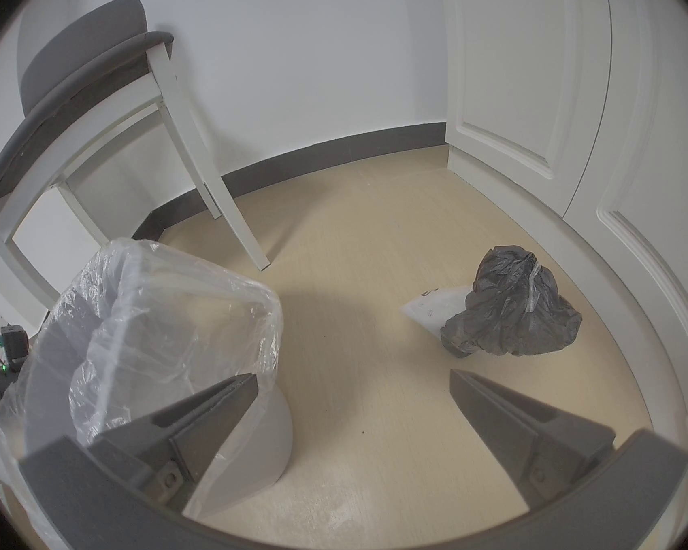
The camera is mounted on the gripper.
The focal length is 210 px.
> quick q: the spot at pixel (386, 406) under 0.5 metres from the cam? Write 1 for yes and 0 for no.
1
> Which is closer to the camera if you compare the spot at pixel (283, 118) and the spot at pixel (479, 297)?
spot at pixel (479, 297)
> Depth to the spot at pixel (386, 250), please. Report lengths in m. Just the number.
0.393
